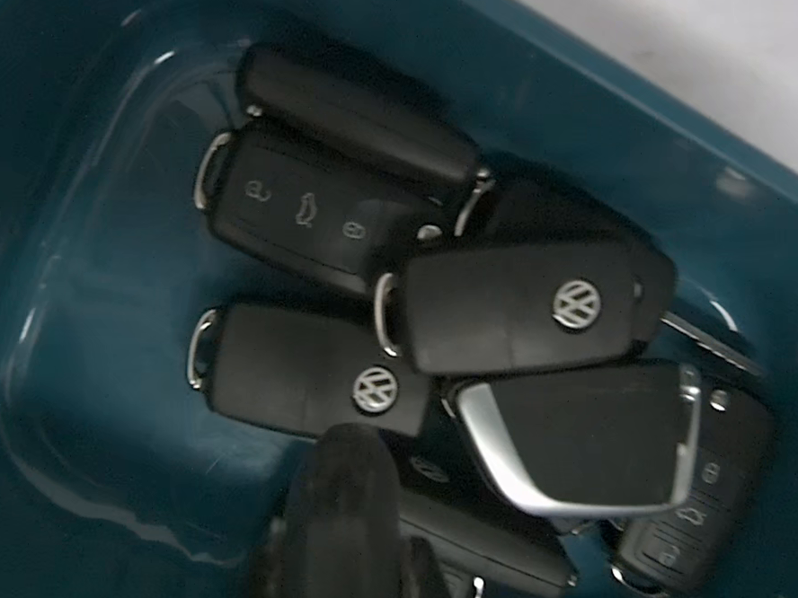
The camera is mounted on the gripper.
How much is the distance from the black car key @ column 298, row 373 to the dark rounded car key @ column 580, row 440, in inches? Approximately 3.0 in.
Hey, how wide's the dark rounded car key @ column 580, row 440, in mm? Approximately 37 mm.
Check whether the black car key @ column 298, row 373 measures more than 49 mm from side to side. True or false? False.
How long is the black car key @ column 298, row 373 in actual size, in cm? Approximately 6.7 cm.
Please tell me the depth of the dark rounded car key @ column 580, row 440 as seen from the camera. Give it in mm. Approximately 159 mm.
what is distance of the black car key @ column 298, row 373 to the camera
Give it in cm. Approximately 15.8 cm.
